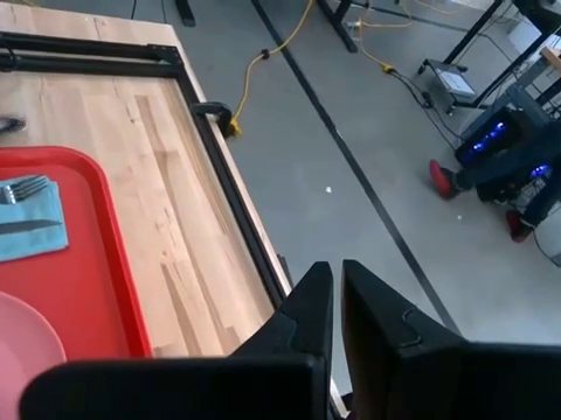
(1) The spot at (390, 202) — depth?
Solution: about 2.29 metres
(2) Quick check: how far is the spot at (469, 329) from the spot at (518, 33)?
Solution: about 4.78 metres
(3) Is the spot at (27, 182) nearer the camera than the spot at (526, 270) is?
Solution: yes
